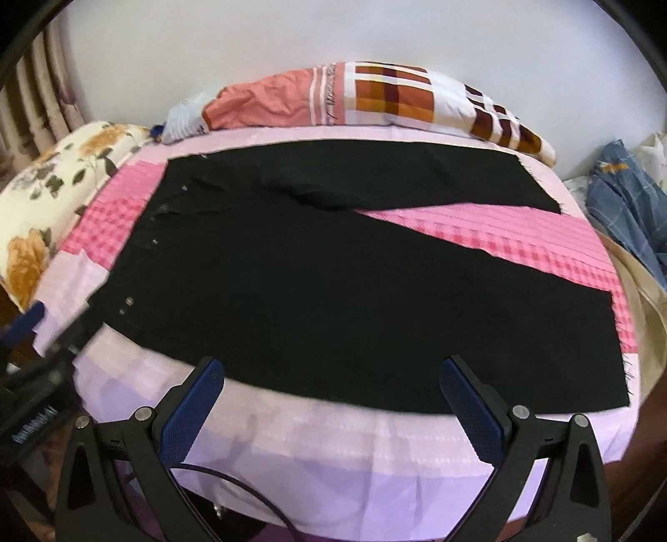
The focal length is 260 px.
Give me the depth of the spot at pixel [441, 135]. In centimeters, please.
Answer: ~45.7 cm.
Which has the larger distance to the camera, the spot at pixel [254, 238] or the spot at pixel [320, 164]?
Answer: The spot at pixel [320, 164].
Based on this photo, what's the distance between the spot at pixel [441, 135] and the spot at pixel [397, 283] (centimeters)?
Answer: ~41.8 cm.
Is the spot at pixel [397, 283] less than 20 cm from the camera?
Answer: No.
